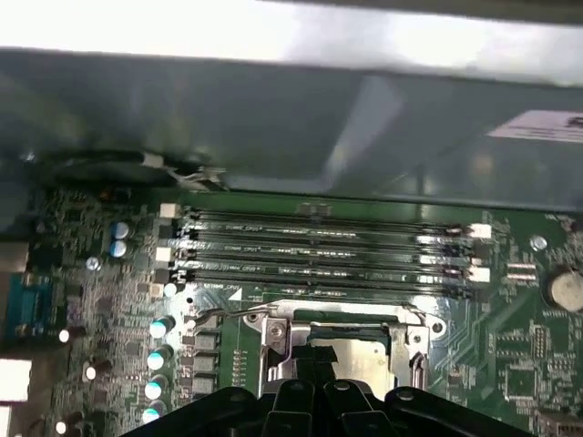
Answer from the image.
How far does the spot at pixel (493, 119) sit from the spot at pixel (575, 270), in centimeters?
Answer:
About 15.1 cm
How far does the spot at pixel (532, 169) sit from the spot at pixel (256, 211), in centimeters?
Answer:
About 12.0 cm
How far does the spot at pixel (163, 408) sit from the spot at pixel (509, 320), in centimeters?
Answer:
About 18.3 cm
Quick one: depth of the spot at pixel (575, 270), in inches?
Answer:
About 7.1 in
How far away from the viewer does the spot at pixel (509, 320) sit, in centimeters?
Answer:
About 18.7 cm
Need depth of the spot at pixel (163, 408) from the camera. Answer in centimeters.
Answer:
About 17.9 cm
